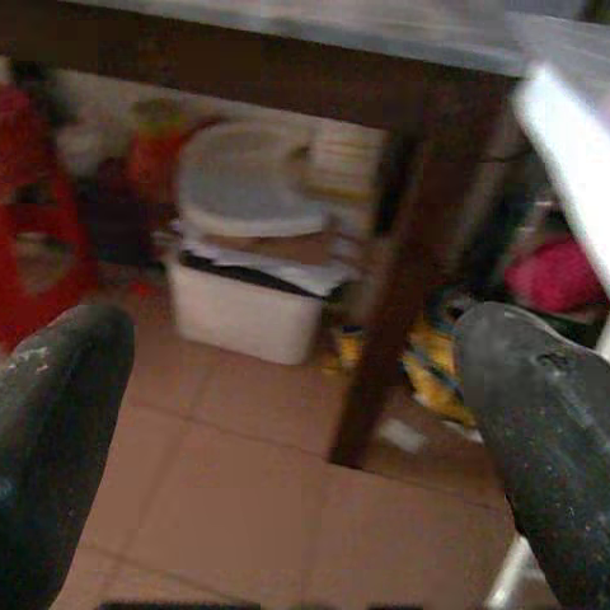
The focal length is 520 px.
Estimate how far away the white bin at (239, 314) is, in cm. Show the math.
Real size ≈ 28.8 cm
Opposite edges: (172, 294), (312, 336)
Size in the image = √((312 − 172)² + (336 − 294)²) = 146 px
Depth = focal length × real size ÷ size in the image = 520 × 28.8 ÷ 146 = 102.6 cm
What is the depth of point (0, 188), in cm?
85.6
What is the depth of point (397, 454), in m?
0.940
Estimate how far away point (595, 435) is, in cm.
6.4
